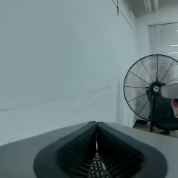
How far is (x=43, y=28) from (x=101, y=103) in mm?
748

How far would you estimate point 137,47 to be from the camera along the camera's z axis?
2.154 m

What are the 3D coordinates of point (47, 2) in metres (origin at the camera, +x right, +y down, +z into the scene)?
(-0.224, -0.432, 0.432)

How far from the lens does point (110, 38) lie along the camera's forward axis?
1.055 meters

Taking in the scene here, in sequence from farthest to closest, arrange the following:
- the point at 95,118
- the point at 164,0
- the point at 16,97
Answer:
the point at 164,0 → the point at 95,118 → the point at 16,97

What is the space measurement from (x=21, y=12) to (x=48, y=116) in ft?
1.658

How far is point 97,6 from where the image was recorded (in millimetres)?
794

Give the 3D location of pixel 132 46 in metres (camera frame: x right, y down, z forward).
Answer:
(0.807, -0.772, 1.799)

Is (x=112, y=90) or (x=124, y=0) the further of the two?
(x=124, y=0)

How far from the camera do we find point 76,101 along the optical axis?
72.4cm

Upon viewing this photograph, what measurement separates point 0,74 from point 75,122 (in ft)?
1.719

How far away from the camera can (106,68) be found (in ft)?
3.351

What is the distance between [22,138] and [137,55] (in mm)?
2390

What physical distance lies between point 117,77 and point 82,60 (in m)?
0.662

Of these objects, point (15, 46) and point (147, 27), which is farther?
point (147, 27)

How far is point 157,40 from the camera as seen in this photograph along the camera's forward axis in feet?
6.405

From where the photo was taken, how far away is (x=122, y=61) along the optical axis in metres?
1.393

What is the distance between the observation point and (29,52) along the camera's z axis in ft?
1.401

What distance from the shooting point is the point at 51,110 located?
0.568 meters

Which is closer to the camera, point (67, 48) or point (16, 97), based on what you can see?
point (16, 97)

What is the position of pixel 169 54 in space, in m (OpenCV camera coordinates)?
(1.696, -0.658, 1.874)

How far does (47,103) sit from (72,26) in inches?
18.94

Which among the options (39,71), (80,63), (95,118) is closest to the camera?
(39,71)
